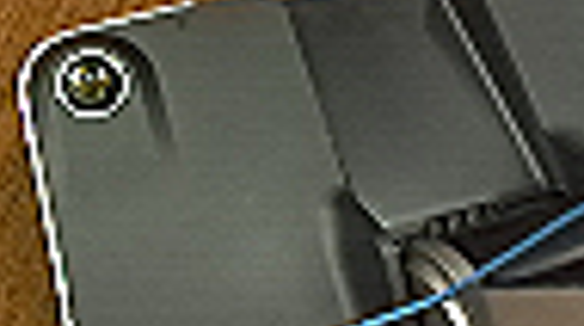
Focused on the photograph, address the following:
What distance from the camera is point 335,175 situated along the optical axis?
1.449 ft

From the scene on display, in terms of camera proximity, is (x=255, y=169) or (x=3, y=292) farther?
(x=3, y=292)

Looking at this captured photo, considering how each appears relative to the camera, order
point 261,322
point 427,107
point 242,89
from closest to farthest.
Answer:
point 261,322 → point 242,89 → point 427,107

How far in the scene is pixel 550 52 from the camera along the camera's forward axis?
1.749ft

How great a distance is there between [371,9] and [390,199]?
0.621ft

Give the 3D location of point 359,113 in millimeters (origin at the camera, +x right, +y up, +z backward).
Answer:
(61, 45, -507)

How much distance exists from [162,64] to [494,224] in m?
0.28

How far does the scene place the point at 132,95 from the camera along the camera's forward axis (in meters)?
0.43

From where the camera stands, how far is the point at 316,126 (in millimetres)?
451

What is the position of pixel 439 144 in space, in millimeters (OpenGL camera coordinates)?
(134, 17, -513)

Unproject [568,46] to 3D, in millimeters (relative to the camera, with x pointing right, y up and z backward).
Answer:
(264, 112, -539)

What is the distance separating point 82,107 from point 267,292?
0.20 meters

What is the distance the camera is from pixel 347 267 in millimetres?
419

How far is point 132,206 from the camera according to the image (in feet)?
1.36

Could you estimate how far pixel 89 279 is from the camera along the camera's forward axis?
39.9 cm

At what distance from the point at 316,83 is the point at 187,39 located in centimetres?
12.5

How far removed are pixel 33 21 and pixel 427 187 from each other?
20.99 inches

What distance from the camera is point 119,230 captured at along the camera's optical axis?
410mm

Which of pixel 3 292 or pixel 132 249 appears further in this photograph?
pixel 3 292

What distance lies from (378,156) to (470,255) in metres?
0.15

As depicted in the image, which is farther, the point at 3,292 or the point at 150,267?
the point at 3,292

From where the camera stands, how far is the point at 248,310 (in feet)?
1.33

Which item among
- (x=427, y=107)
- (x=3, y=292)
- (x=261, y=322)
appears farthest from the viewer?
(x=3, y=292)
